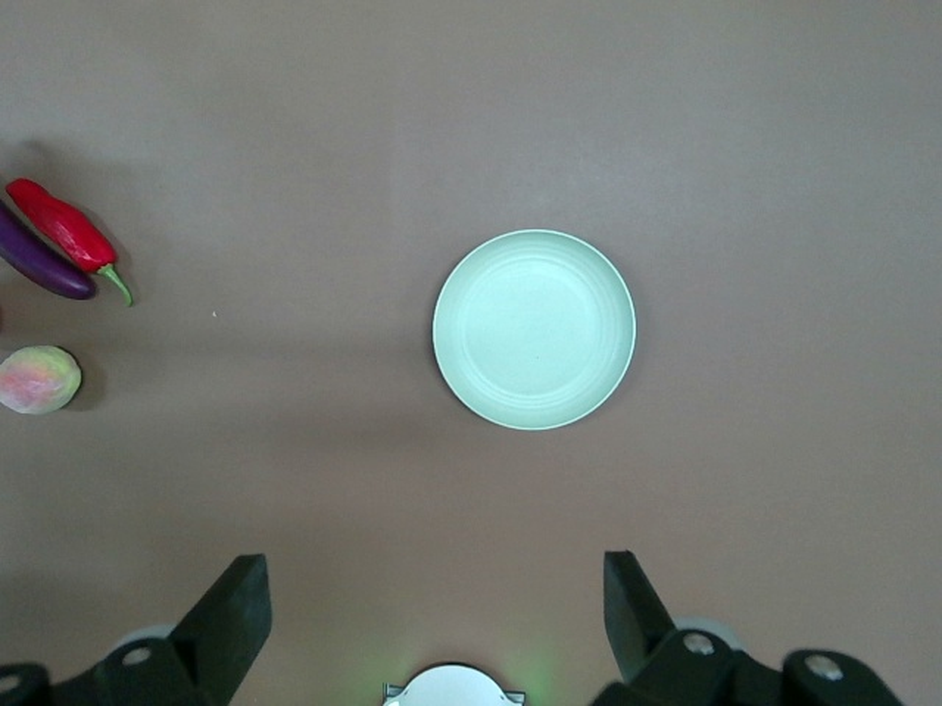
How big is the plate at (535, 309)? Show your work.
Physical span ≈ 22.5 cm
Edges: (433, 330), (635, 330)
Span in the image = 635 - 433 = 202 px
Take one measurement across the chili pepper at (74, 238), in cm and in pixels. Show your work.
Physical span ≈ 4.1 cm
Edges: (63, 251), (89, 222)
Span in the image = √((89 - 63)² + (251 - 222)²) = 39 px
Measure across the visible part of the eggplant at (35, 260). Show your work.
Physical span ≈ 3.8 cm
Edges: (25, 273), (49, 246)
Span in the image = √((49 - 25)² + (273 - 246)²) = 36 px
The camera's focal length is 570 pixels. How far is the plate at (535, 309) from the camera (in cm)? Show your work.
Depth = focal length × physical span / span in the image = 570 × 22.5 / 202 = 63.5 cm
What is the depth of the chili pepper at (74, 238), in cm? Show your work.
Depth = focal length × physical span / span in the image = 570 × 4.1 / 39 = 59.9 cm
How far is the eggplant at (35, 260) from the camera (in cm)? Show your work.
Depth = focal length × physical span / span in the image = 570 × 3.8 / 36 = 60.2 cm
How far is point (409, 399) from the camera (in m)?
0.672
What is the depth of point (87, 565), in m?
0.715
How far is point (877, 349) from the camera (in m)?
0.653
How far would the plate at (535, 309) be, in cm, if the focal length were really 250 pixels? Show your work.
Depth = focal length × physical span / span in the image = 250 × 22.5 / 202 = 27.8 cm
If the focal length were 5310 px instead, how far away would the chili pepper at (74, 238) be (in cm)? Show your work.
Depth = focal length × physical span / span in the image = 5310 × 4.1 / 39 = 558.2 cm
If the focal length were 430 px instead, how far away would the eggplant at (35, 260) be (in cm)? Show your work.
Depth = focal length × physical span / span in the image = 430 × 3.8 / 36 = 45.4 cm
